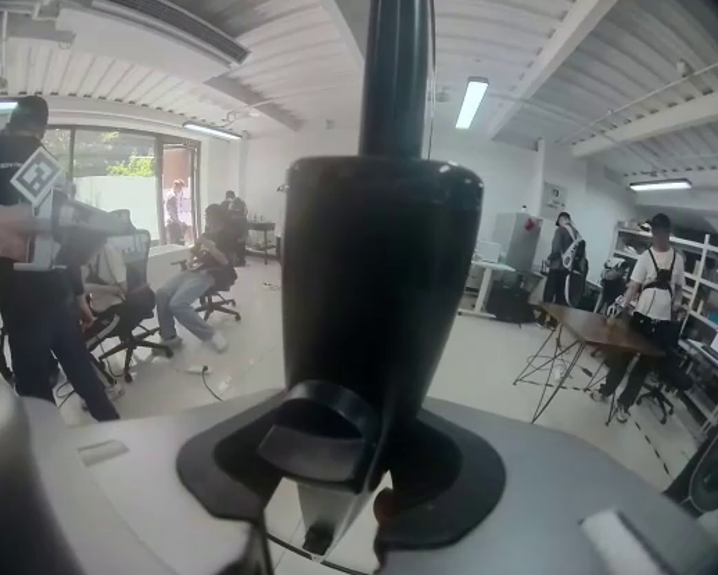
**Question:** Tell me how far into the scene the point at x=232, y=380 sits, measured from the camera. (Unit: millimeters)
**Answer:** 1215 mm.

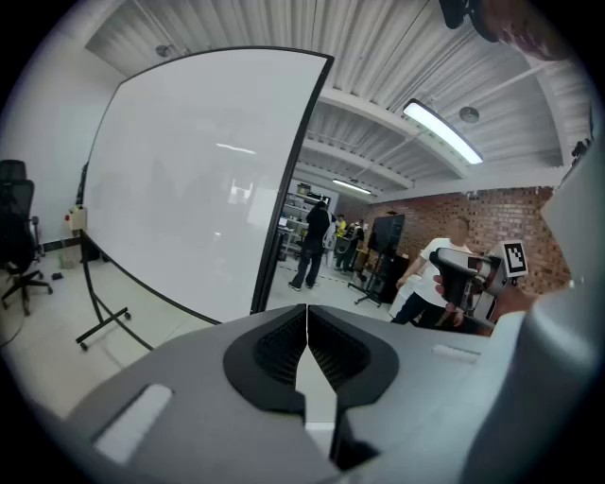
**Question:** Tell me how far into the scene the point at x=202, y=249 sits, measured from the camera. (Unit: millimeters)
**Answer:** 460 mm.

